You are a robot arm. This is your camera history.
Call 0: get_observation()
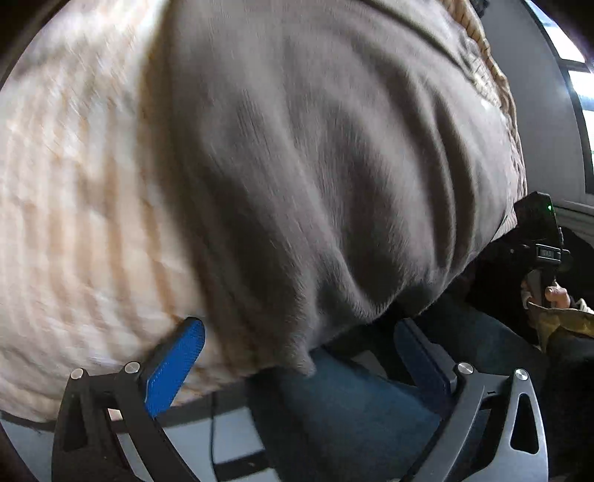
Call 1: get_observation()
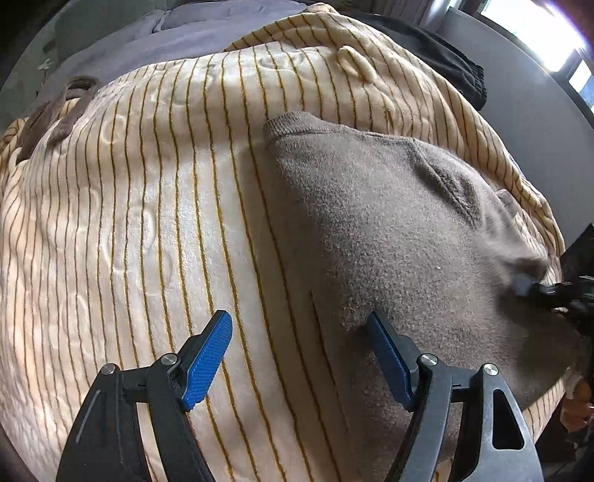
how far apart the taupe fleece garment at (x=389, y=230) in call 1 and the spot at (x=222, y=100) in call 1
~188 millimetres.
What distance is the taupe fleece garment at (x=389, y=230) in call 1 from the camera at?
~139 millimetres.
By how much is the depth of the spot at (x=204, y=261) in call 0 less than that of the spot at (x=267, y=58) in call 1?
79 millimetres.
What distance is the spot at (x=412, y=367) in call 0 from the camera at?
~88 millimetres.
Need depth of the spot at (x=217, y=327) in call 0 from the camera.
~123 millimetres.
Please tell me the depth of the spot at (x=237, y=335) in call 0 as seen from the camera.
~133 millimetres.
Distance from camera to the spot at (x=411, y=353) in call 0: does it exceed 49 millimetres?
Yes.
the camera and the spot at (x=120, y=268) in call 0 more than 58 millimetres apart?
Yes.
